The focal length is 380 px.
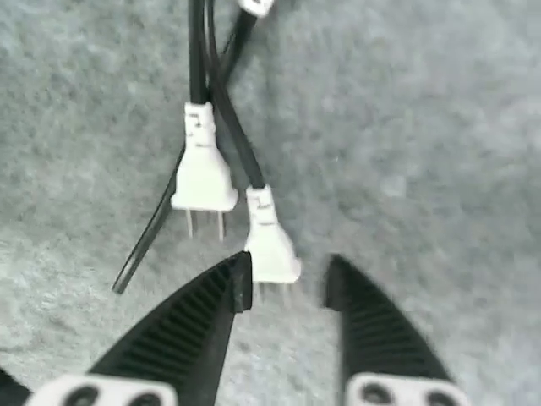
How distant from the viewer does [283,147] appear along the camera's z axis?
0.145 meters

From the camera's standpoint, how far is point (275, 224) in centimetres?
14.8

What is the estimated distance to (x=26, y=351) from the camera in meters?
0.221

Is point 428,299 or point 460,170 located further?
point 428,299

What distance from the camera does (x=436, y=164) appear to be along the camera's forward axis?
13.8cm

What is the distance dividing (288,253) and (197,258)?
1.85 inches

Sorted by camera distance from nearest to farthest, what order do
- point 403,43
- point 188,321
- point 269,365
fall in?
point 188,321 < point 403,43 < point 269,365

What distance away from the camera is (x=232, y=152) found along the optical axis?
0.150m

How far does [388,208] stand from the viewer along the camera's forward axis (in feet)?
0.487

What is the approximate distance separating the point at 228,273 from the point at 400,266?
7.8 centimetres

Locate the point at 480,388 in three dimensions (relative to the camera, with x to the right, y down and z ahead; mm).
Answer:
(95, 87, 179)

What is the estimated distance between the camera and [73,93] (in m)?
0.150

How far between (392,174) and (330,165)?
23 millimetres

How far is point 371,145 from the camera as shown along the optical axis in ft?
0.458

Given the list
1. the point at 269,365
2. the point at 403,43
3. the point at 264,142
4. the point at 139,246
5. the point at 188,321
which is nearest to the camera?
the point at 188,321

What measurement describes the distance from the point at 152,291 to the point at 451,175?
143 millimetres

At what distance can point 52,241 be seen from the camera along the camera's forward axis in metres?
0.183

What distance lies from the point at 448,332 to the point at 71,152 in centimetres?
18.0

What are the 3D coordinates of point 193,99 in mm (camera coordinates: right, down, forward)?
(-30, -37, 136)

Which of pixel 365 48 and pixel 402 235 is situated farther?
pixel 402 235

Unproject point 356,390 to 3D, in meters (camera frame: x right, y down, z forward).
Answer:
(0.015, 0.036, 0.074)

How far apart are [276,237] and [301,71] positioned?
0.203 feet

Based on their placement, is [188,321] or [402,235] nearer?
[188,321]
